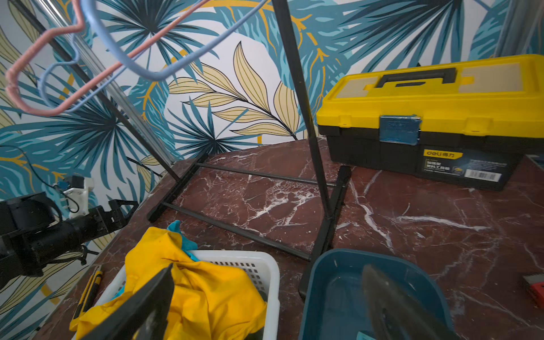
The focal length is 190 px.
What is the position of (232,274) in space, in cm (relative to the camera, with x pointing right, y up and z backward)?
(-5.8, -16.7, -32.0)

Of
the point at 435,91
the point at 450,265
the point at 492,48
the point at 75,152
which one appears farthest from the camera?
the point at 75,152

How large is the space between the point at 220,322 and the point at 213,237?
0.846 feet

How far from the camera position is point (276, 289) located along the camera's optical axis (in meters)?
0.266

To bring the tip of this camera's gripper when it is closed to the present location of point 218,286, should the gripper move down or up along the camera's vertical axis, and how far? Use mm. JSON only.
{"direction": "down", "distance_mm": 125}

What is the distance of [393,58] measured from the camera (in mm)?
514

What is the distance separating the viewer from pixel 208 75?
0.669 metres

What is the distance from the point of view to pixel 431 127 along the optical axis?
0.336 metres

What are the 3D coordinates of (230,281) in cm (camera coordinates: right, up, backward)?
(-6.0, -17.4, -31.2)

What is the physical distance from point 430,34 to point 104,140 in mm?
1089

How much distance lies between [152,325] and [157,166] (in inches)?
39.05

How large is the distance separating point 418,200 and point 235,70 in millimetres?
606

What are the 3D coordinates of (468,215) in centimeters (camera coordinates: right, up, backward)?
(36.6, -8.1, -34.6)

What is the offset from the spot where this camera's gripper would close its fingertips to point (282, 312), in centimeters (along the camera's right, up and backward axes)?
(2.6, -18.8, -24.1)

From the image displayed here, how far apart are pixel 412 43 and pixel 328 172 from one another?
369 mm

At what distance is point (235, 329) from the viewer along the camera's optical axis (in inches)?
10.41

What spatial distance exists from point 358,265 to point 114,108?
27.22 inches

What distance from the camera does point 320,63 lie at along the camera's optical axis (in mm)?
564

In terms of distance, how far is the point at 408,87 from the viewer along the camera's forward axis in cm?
37.8

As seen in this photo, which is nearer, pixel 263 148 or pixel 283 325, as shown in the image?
pixel 283 325

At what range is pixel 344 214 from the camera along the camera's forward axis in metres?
0.431

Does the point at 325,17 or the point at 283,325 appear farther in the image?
the point at 325,17

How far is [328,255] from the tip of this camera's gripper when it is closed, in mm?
259

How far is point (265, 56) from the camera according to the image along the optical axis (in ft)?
1.936

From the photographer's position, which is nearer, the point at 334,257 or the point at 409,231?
the point at 334,257

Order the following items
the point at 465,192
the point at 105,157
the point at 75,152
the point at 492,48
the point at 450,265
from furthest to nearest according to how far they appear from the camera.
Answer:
the point at 105,157 → the point at 75,152 → the point at 492,48 → the point at 465,192 → the point at 450,265

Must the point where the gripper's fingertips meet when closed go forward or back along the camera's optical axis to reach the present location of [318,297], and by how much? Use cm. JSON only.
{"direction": "forward", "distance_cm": 21.2}
